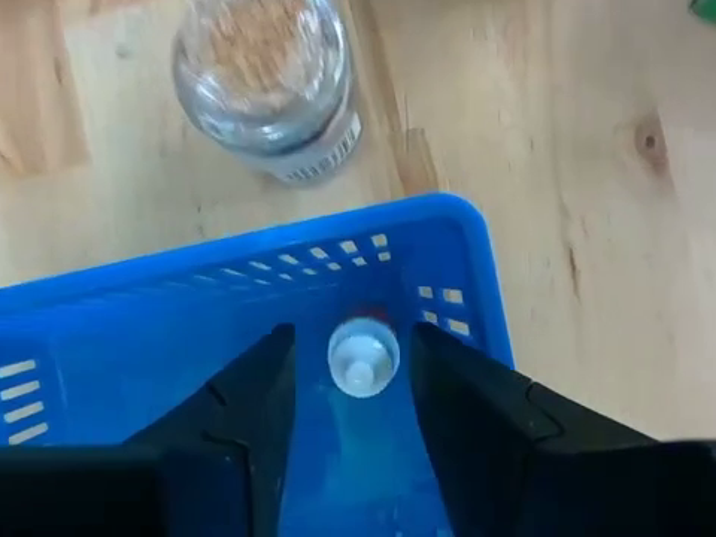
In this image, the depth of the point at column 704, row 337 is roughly 14.8 centimetres.
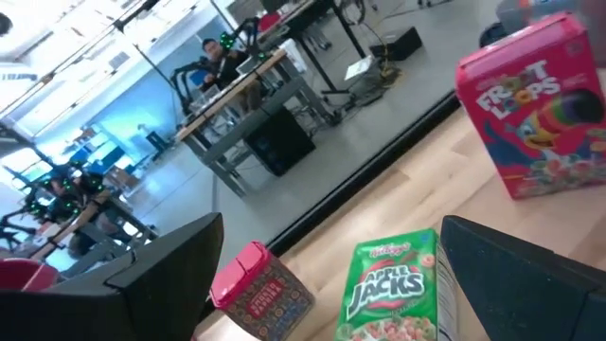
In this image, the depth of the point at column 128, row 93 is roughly 391.4 centimetres.
